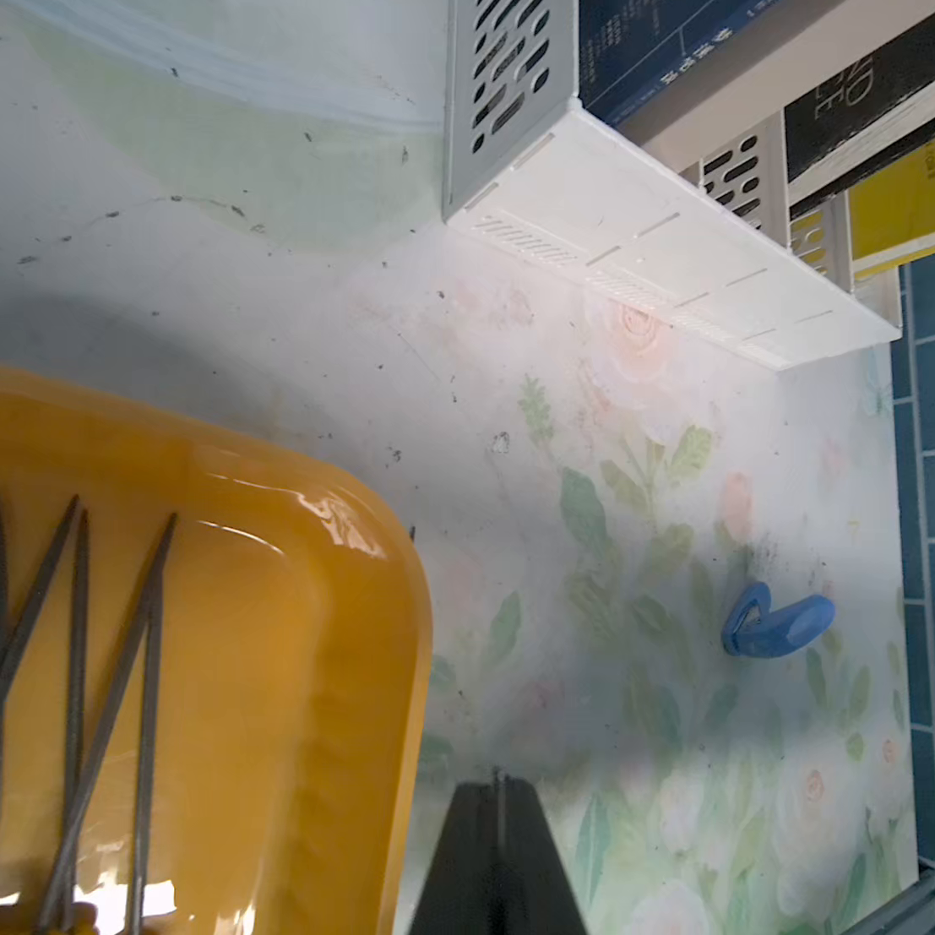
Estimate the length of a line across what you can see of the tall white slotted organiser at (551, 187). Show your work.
Real size ≈ 33.9 cm
Opposite edges: (452, 17), (814, 359)
Size in the image = √((814 - 452)² + (359 - 17)²) = 498 px
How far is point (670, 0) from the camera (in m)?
0.20
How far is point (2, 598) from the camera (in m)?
0.17
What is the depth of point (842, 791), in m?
0.49
